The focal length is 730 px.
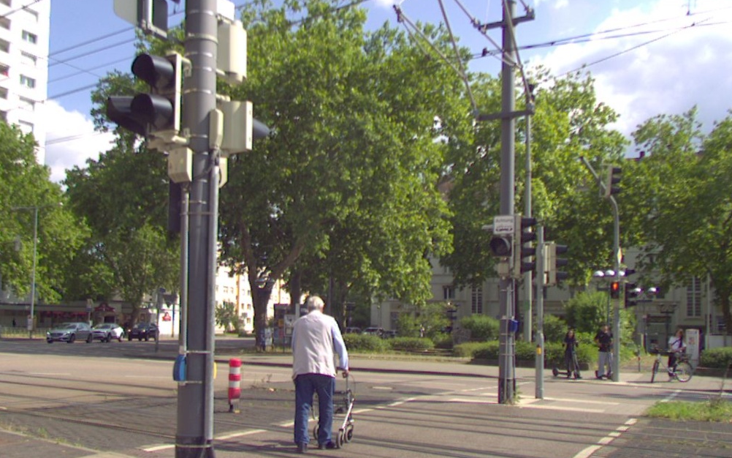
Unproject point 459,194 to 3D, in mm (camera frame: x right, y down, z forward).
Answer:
(8090, -2926, 66842)

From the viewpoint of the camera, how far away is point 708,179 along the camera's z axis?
5337 cm

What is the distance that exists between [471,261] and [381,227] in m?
25.5

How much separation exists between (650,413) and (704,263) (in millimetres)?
49135

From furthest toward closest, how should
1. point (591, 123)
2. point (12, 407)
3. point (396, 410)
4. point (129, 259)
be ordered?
point (129, 259)
point (591, 123)
point (396, 410)
point (12, 407)

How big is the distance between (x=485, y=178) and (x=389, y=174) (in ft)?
90.8

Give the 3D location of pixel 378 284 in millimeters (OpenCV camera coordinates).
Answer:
(590, 2752, 37388)

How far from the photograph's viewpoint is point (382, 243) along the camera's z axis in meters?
37.2

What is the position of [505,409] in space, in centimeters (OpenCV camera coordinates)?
(242, 310, 1306)

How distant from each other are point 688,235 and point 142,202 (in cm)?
3514

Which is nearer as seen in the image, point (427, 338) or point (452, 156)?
point (427, 338)

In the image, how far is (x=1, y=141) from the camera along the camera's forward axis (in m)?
60.3

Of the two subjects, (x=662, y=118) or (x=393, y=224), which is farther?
(x=662, y=118)

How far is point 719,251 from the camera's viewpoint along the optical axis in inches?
1984

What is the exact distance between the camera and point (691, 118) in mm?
59762

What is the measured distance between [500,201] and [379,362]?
30.6 metres

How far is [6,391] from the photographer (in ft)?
45.6

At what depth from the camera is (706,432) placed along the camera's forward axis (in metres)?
11.0

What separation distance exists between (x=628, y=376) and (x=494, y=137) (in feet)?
125

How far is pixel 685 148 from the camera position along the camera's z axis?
193 feet

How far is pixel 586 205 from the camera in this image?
206 ft

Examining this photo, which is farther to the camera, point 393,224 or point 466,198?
point 466,198

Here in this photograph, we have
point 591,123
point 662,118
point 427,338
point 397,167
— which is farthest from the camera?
point 591,123
